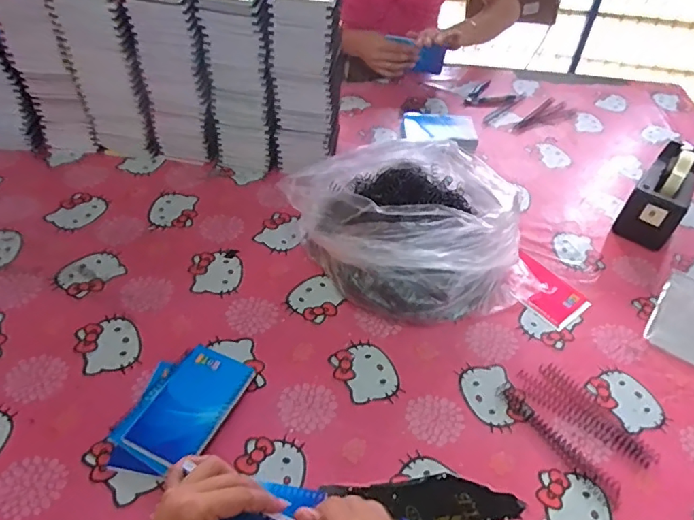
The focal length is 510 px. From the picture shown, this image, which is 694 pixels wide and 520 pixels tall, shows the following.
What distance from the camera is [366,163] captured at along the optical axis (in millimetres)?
752

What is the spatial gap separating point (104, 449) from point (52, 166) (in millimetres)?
557

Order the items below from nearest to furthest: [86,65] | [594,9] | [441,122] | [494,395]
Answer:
[494,395] < [86,65] < [441,122] < [594,9]

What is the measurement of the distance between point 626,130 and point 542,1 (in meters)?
0.686

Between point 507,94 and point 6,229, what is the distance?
988 millimetres

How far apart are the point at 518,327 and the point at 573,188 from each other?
36.1 centimetres

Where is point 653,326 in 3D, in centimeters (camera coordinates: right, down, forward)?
(42.2, 9.1, 70.8)

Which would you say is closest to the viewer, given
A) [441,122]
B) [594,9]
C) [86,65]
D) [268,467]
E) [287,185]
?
[268,467]

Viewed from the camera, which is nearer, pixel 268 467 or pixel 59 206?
pixel 268 467

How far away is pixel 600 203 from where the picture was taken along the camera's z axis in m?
0.892

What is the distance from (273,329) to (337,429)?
6.34 inches

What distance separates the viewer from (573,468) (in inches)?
22.10

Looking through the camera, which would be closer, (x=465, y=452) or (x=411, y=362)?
(x=465, y=452)

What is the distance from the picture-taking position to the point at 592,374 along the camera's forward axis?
64.8cm

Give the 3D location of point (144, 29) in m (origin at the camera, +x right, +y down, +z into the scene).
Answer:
(-0.285, -0.325, 0.725)

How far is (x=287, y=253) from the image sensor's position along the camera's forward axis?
2.516 ft

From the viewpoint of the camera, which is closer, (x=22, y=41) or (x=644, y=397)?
(x=644, y=397)

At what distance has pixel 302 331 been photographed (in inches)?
26.42

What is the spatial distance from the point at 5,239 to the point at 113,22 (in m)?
0.352

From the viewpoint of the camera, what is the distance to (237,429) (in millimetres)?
569

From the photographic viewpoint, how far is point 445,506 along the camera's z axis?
52.7 centimetres

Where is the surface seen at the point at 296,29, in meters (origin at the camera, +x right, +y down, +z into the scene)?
(-0.071, -0.324, 0.724)

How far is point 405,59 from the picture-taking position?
3.631ft
